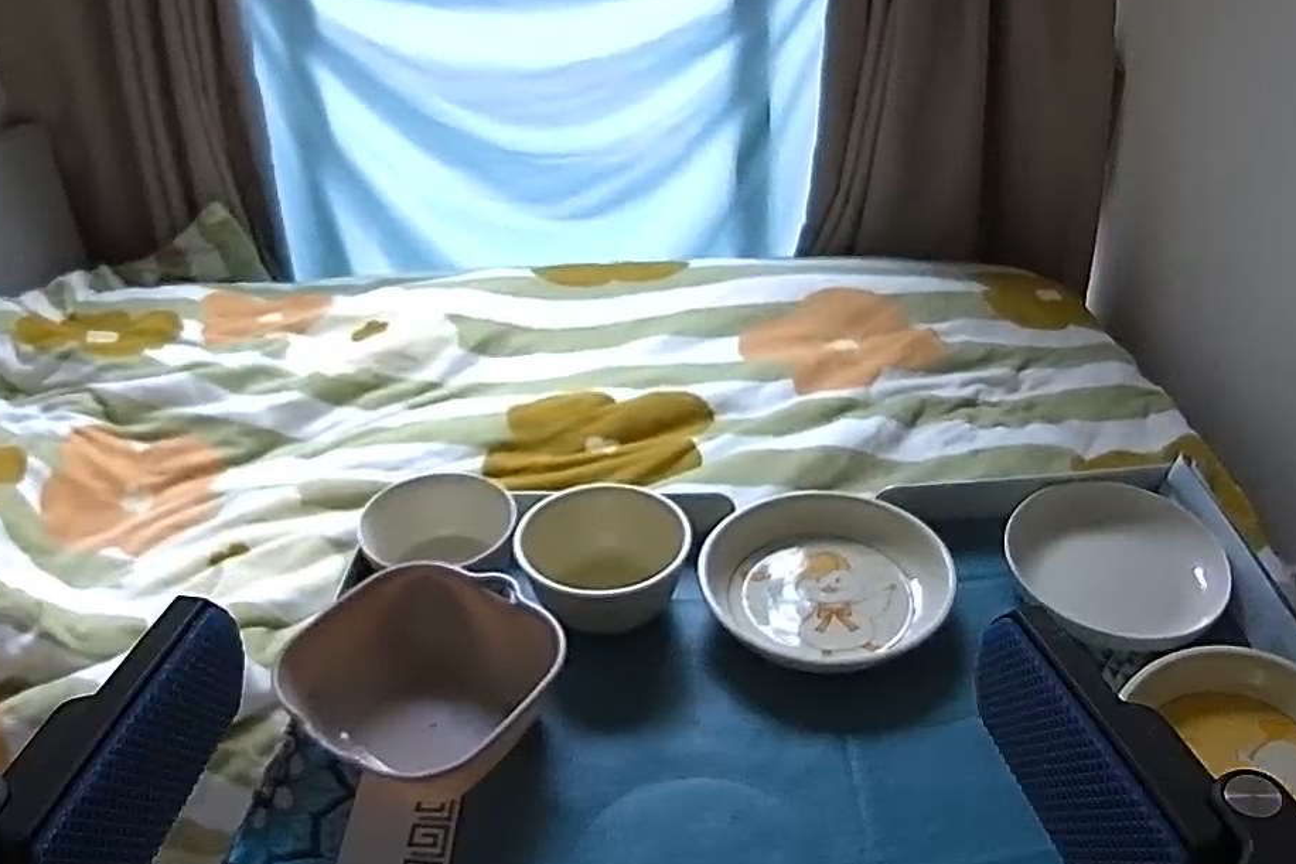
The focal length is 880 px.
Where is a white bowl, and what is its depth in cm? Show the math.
Position in the image: (439, 523)
Edges: (361, 523), (516, 520)
Size in pixels = √((516 - 361)² + (523 - 520)²) = 155 px
Actual size ≈ 11.3 cm
Depth = focal length · actual size / size in pixels = 880 · 11.3 / 155 = 64.2 cm
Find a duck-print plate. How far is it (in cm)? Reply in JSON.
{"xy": [828, 580], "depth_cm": 59.3}
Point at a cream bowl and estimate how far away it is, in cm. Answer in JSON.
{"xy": [604, 555], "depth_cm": 60.7}
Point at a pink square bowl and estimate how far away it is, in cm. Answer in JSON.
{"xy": [418, 675], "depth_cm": 52.7}
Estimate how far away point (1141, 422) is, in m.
1.05
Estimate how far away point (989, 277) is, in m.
1.45
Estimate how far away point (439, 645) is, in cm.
53.3
